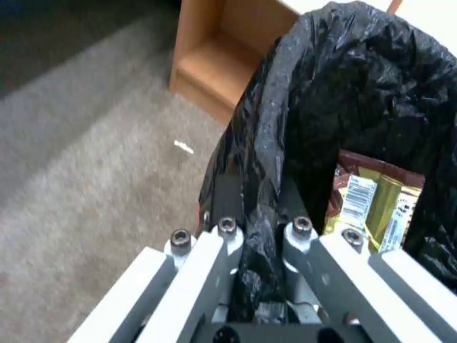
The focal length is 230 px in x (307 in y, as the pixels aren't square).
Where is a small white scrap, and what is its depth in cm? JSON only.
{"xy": [183, 147], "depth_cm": 53.9}
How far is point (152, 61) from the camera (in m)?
0.679
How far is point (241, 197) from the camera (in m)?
0.108
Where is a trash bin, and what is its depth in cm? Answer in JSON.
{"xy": [362, 81], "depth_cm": 17.3}
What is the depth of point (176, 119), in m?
0.582
